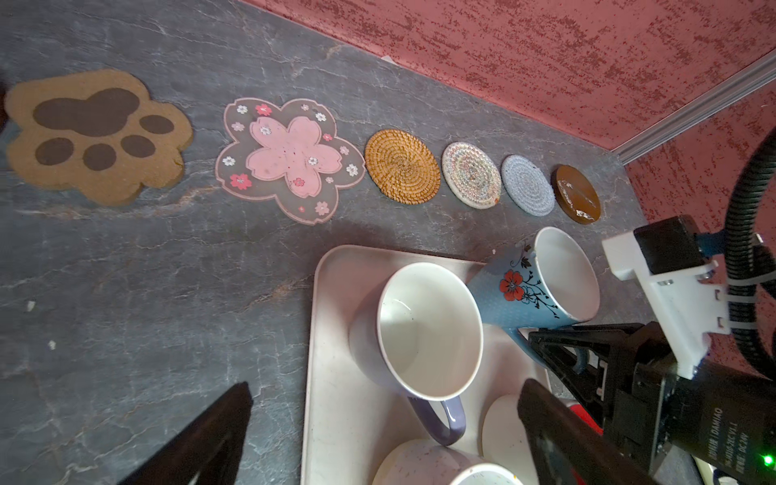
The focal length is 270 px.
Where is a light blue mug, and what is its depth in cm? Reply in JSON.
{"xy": [534, 287], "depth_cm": 22.8}
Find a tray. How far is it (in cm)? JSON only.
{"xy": [359, 420], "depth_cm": 23.1}
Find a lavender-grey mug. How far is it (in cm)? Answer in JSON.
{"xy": [416, 329], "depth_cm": 27.5}
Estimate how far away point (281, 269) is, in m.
0.25
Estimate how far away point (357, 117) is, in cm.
36.0
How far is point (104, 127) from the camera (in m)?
0.23
